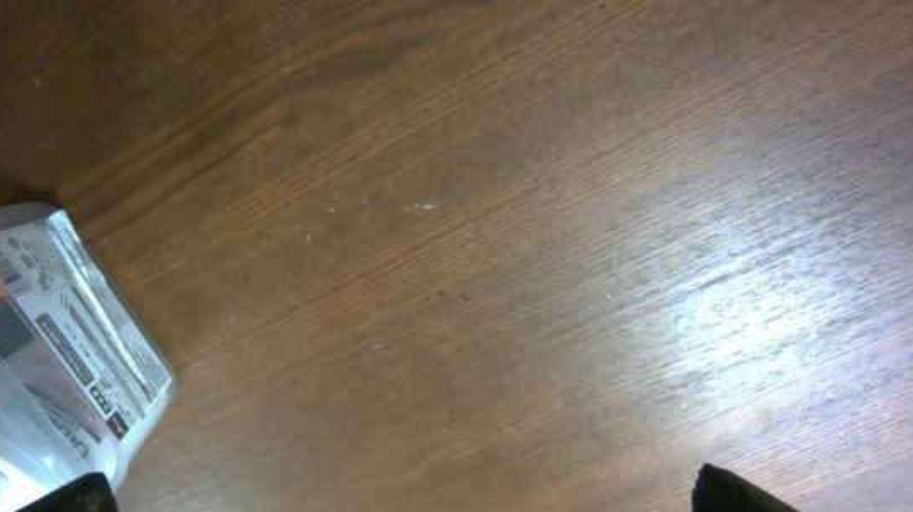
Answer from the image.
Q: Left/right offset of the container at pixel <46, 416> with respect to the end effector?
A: Best guess: 0.113 metres to the left.
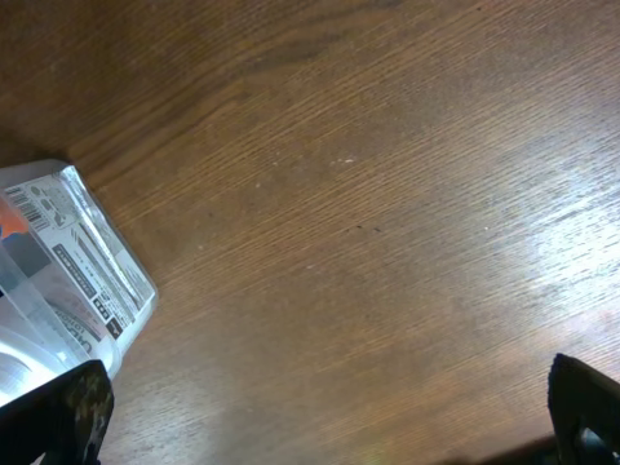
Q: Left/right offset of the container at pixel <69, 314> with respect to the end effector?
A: Best guess: 0.112 metres to the left.
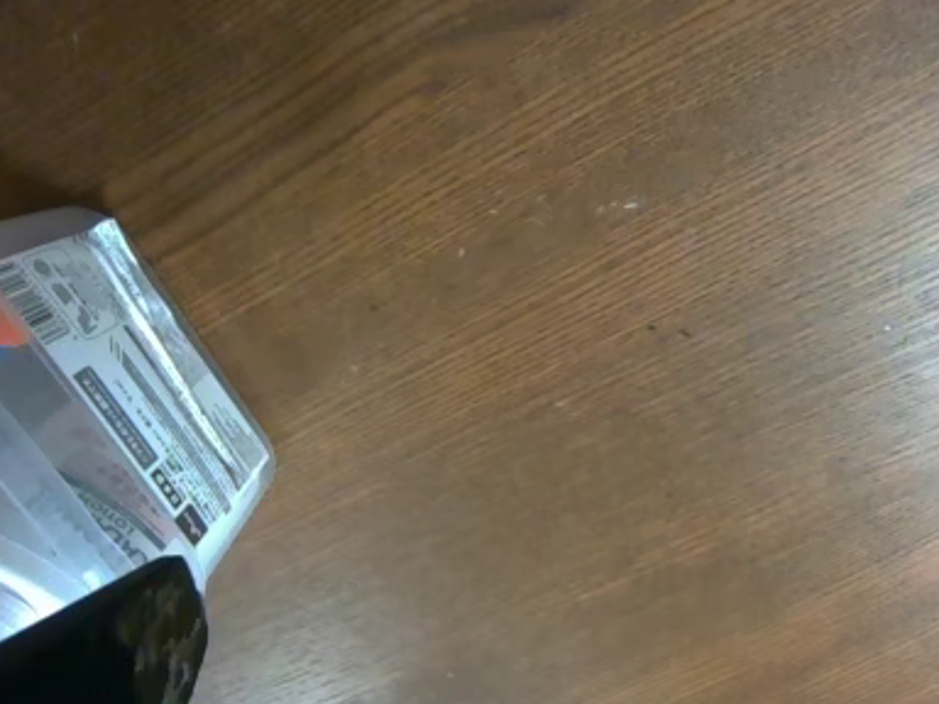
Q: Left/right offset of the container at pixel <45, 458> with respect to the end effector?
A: Best guess: 0.125 metres to the left.
